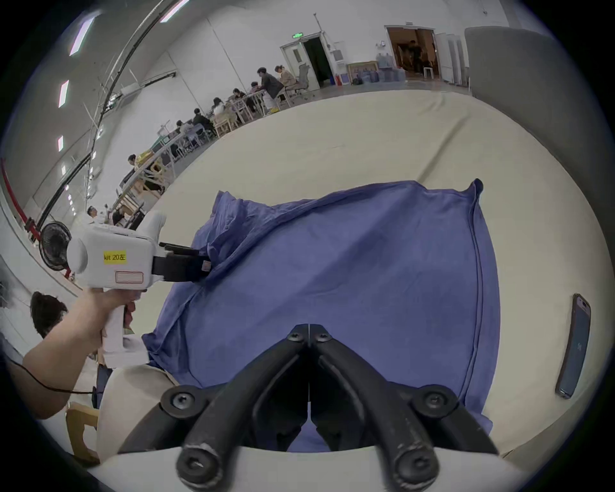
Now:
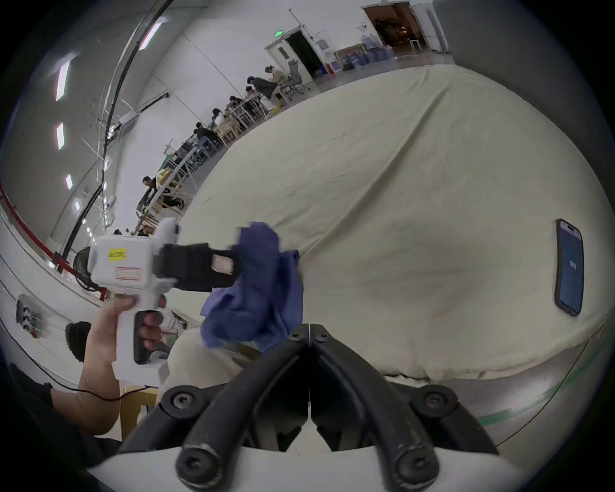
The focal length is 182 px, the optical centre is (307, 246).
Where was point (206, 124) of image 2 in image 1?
[204, 111]
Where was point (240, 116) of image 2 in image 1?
[240, 110]
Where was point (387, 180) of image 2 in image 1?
[394, 216]
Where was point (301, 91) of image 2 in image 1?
[305, 96]
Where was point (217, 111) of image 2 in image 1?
[218, 100]
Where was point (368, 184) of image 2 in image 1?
[368, 216]
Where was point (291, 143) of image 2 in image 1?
[279, 145]
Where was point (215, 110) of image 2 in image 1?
[216, 100]
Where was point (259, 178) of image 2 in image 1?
[235, 180]
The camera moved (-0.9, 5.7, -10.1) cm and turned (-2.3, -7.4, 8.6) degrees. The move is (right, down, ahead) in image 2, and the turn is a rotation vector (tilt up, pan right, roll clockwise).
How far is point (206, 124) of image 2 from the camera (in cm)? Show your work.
In image 1: (204, 111)
Lens distortion: too large to triangulate
Depth: about 645.2 cm
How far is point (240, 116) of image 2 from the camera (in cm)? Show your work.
In image 1: (240, 110)
Lens distortion: too large to triangulate
Depth: about 438.2 cm
